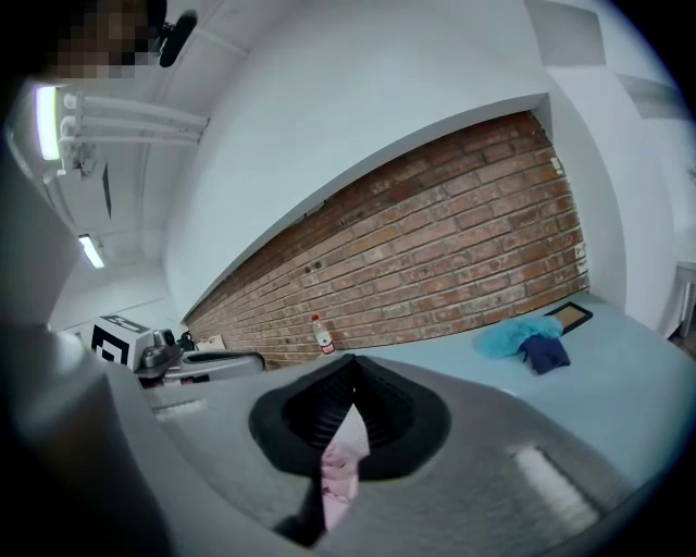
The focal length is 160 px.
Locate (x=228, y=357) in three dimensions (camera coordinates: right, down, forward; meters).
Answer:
(-0.136, 0.093, 0.148)

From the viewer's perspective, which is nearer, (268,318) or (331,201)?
(331,201)

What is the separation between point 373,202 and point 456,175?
0.31 metres

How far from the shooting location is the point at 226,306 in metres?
1.31

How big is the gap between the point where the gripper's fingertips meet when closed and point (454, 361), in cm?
49.6

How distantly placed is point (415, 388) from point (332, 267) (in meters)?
0.67

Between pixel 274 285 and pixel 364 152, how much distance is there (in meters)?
0.82

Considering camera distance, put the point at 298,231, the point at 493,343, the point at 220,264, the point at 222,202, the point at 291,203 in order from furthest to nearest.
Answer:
the point at 220,264, the point at 222,202, the point at 298,231, the point at 291,203, the point at 493,343

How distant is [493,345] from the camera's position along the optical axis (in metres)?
0.36

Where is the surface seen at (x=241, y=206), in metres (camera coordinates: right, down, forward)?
(-0.566, -0.355, 0.730)

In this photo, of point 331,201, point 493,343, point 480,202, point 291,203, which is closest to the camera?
point 493,343

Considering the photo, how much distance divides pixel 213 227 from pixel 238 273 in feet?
1.23

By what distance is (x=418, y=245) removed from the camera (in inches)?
21.58

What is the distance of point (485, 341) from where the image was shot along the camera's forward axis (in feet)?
1.30

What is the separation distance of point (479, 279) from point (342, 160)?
0.60 m

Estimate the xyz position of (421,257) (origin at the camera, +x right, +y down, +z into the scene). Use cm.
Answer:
(24.9, -6.0, 55.1)

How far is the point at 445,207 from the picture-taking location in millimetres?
482

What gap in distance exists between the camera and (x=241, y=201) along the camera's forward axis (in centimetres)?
72.5

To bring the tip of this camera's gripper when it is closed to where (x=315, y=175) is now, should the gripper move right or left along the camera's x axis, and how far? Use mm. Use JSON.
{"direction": "left", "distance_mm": 113}

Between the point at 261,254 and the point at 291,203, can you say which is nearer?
the point at 291,203

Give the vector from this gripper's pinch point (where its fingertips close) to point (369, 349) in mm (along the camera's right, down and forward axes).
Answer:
(91, 291, 600)

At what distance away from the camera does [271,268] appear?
35.53 inches

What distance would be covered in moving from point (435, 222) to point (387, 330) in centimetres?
45.8

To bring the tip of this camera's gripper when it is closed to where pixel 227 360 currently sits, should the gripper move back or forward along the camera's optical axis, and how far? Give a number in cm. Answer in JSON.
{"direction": "forward", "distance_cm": 3.5}

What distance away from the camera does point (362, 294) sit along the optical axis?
680 millimetres

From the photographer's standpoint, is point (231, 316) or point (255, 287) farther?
point (231, 316)

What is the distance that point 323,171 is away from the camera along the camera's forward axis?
0.50m
